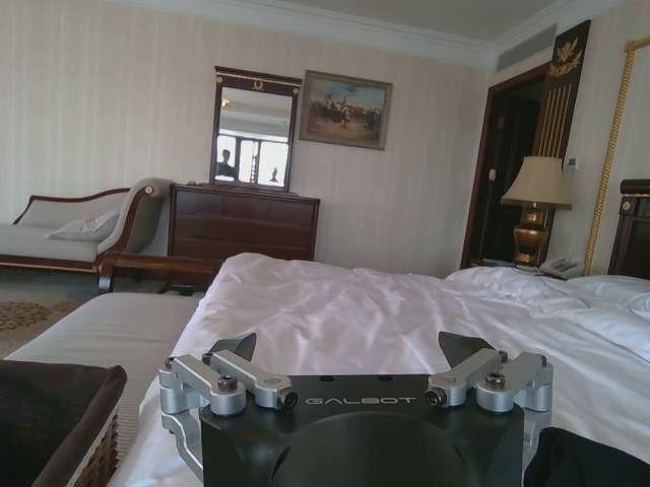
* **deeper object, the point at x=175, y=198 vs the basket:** the point at x=175, y=198
